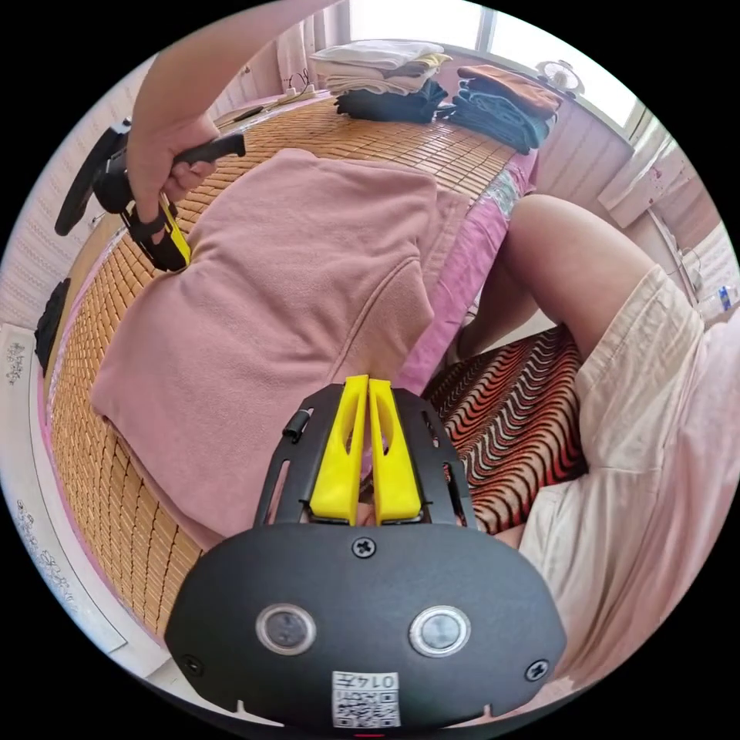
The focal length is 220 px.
- What's the range from the camera to point (196, 264)?
- about 16.6 cm
- Point (521, 528) is how far from the camera?
- about 15.3 cm
- How far does the camera sit from point (387, 256)?
- about 18.3 cm
- As seen in the photo, which lies farther from the camera: point (464, 225) or point (360, 220)?
- point (464, 225)
